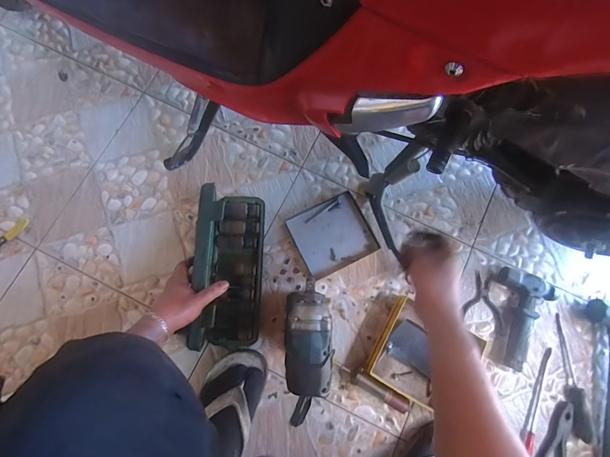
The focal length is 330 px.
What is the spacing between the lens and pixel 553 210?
16.70 inches

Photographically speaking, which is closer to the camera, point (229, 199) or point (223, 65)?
point (223, 65)

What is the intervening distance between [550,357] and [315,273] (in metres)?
0.495

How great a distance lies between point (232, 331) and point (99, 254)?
320mm

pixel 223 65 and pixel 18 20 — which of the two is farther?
pixel 18 20

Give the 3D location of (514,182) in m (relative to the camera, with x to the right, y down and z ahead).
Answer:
(0.331, -0.072, 0.524)

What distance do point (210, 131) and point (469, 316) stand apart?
67.8 cm

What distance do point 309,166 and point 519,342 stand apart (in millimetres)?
548

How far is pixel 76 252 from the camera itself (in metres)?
0.677

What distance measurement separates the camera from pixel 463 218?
71.6cm

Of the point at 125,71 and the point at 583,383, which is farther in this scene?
the point at 125,71

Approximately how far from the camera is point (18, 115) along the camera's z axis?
74.5cm

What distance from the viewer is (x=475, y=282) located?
2.255ft

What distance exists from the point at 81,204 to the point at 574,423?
1.073 metres

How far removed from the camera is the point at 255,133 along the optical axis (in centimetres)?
74.9

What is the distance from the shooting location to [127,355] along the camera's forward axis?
0.262 m

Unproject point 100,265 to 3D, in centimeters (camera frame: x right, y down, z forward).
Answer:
(-41.6, 7.6, 67.5)

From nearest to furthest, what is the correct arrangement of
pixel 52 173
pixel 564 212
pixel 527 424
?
1. pixel 564 212
2. pixel 527 424
3. pixel 52 173

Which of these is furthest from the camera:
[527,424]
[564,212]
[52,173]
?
[52,173]

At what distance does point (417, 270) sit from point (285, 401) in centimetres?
38.8

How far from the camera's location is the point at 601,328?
673 millimetres

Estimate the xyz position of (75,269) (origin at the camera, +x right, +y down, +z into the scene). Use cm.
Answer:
(-46.4, 8.4, 67.0)

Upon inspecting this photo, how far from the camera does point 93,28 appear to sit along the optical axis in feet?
1.471
